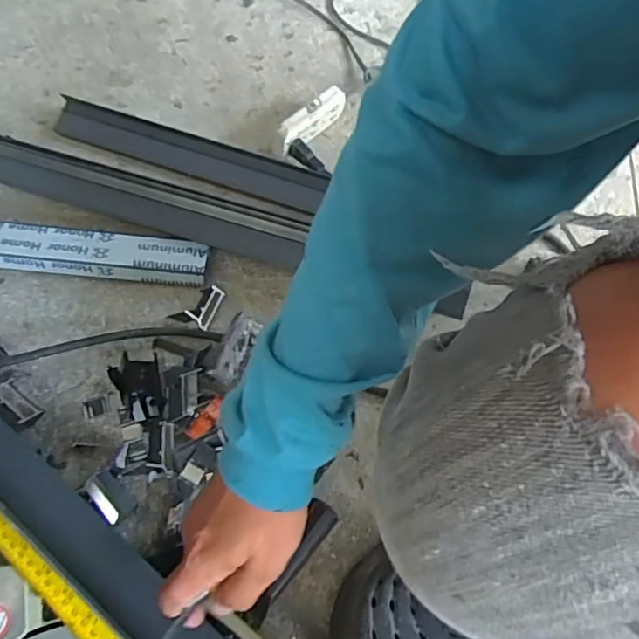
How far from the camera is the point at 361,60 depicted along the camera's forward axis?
0.87 meters

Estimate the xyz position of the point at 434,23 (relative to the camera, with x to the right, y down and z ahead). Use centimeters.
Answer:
(4.8, -12.3, 24.2)

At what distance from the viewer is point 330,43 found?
89.5 cm

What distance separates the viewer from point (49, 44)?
87.9 cm

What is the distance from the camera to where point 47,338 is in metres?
0.65

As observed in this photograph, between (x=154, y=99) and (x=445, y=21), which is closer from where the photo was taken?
(x=445, y=21)

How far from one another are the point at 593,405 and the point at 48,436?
584 millimetres

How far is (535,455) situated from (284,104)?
0.79 m

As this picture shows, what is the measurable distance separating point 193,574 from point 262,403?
124mm

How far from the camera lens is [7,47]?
880mm

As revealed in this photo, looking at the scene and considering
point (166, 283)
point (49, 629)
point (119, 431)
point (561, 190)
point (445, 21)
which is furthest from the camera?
point (166, 283)

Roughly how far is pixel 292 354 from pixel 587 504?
0.21 metres

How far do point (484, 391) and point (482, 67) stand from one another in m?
0.15

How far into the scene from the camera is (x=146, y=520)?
0.56 m

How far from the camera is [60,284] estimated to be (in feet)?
2.23

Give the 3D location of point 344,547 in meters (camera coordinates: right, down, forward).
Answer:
(0.024, 0.216, 0.552)

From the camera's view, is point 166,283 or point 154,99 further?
point 154,99

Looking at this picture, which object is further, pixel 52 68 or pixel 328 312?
pixel 52 68

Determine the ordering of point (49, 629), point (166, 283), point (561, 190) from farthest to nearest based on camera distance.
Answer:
point (166, 283)
point (49, 629)
point (561, 190)

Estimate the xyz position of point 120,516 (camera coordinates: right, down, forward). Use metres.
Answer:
(-0.189, 0.187, 0.555)

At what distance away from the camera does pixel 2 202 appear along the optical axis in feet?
2.42

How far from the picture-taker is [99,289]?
673mm

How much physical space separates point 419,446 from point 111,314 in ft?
1.88
